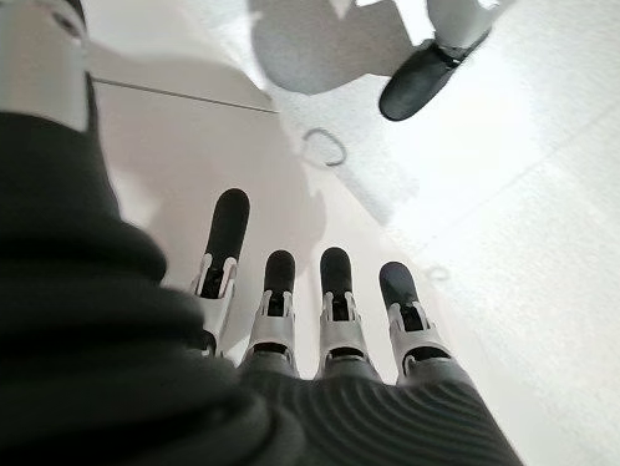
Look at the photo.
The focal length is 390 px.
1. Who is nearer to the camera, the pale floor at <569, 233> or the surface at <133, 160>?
Pretty sure it's the surface at <133, 160>.
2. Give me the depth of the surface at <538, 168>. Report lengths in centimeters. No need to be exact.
Its depth is about 57cm.
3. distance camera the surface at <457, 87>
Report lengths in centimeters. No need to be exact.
Its depth is about 55cm.
